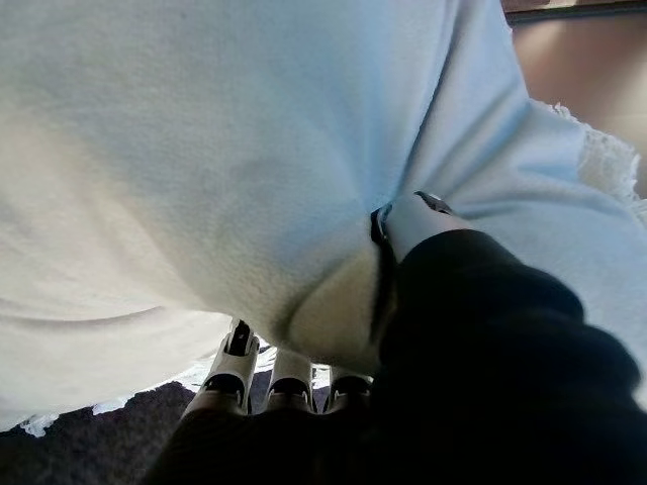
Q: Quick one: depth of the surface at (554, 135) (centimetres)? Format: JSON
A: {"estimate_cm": 13.0}
